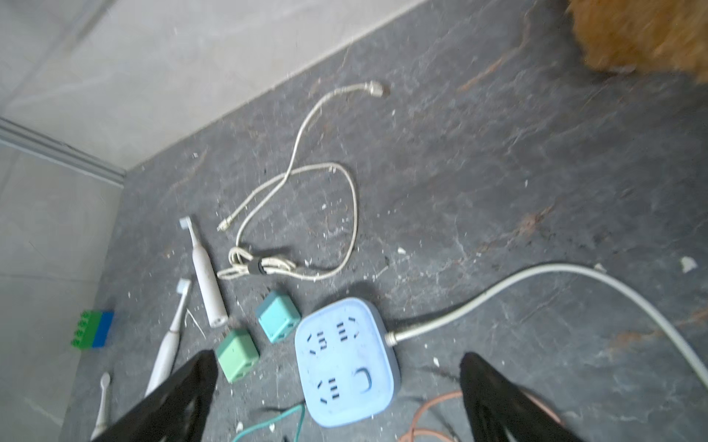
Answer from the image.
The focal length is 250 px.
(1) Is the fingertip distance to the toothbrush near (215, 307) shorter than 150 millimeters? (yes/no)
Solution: No.
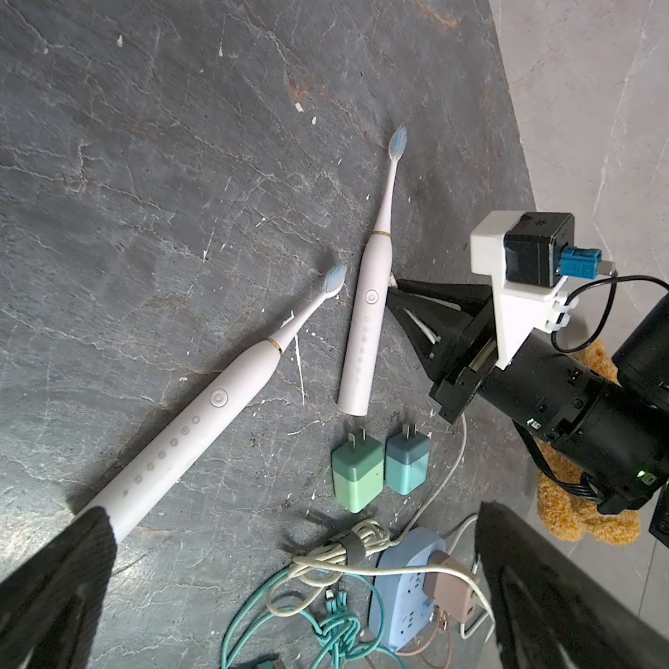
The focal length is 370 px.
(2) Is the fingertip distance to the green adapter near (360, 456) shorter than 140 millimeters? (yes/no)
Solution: No.
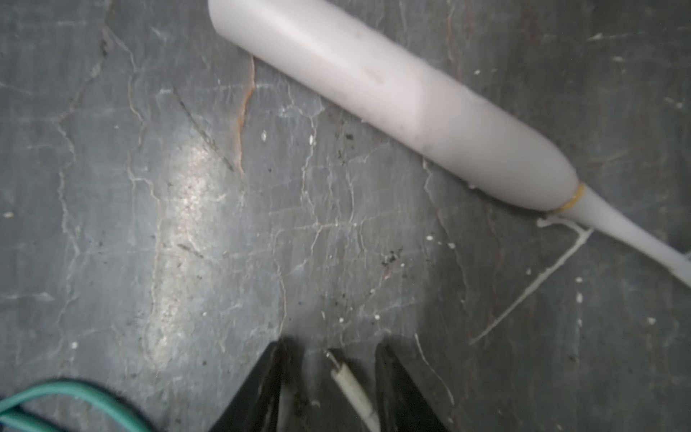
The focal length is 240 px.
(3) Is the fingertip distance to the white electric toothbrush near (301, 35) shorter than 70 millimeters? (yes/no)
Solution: No.
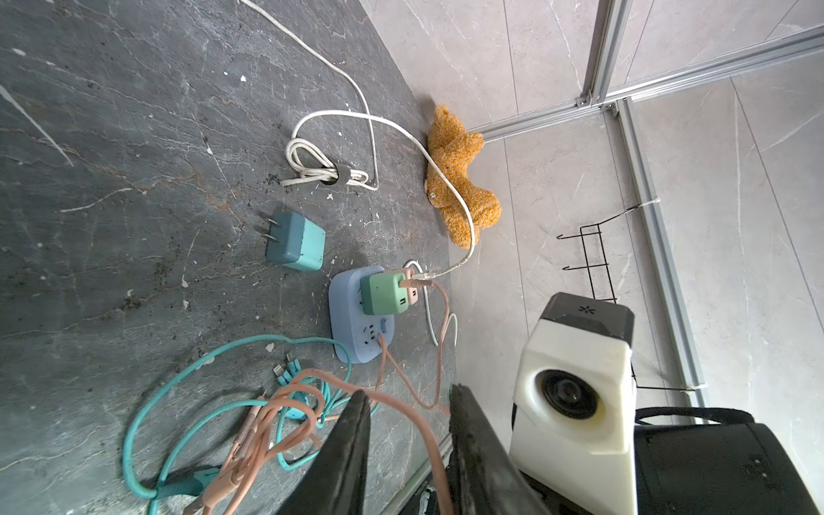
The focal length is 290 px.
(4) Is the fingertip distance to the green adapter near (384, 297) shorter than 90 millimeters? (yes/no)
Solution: No.
